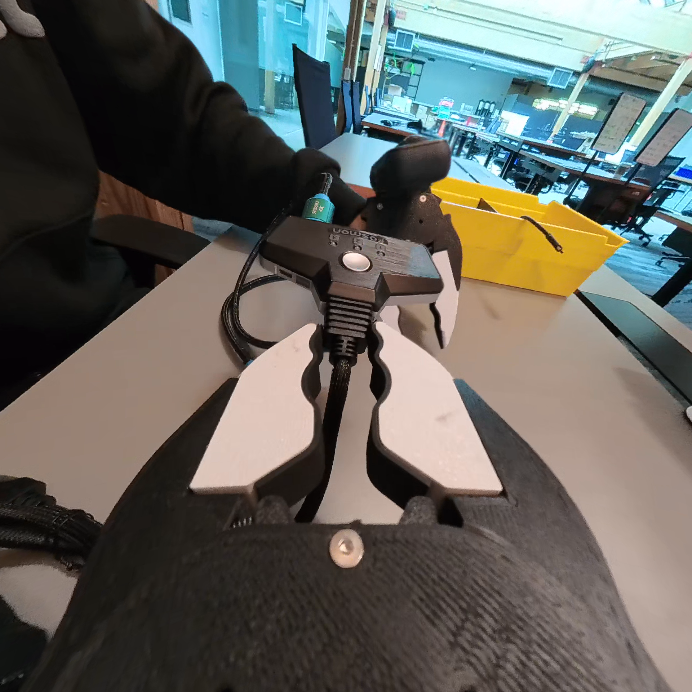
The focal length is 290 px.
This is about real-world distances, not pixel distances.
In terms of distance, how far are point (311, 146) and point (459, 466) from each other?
4.276 ft

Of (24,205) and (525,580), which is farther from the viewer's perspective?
(24,205)

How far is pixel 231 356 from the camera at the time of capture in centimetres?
25.3

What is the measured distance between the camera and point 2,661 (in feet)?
0.369

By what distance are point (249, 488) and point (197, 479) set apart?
0.012 meters

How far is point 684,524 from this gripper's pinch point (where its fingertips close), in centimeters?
29.0

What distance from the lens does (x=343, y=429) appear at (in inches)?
8.60

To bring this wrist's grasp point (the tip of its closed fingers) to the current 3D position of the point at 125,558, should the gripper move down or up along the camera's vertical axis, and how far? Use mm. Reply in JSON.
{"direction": "down", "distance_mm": 46}

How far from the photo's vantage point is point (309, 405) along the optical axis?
0.084 m

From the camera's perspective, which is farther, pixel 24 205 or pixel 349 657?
pixel 24 205

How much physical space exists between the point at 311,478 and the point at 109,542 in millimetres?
41

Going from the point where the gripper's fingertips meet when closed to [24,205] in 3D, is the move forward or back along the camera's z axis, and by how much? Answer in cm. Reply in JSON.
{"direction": "forward", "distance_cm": 8.2}

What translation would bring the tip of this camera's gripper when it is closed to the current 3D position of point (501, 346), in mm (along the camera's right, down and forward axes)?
(182, 8, 195)

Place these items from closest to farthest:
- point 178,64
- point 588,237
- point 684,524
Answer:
point 684,524
point 178,64
point 588,237

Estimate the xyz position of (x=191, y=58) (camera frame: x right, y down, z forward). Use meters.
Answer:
(-0.162, -0.301, 0.303)

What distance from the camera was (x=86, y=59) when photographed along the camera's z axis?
0.848 ft

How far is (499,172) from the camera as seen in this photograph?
4523 mm

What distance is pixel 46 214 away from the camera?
0.241 m

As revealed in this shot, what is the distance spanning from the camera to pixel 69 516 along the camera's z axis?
0.456ft

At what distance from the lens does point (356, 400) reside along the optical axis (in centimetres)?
24.1

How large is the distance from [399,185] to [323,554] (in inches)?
8.37

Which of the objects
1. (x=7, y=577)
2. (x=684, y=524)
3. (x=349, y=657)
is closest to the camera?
(x=349, y=657)

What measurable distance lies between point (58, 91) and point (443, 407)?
39.1 cm

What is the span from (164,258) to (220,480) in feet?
1.471

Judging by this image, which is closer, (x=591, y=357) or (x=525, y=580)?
(x=525, y=580)

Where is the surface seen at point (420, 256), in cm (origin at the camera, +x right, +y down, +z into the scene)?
(4.3, -5.2, 16.9)

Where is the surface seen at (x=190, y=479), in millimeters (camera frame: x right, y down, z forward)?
(-35, 30, 64)
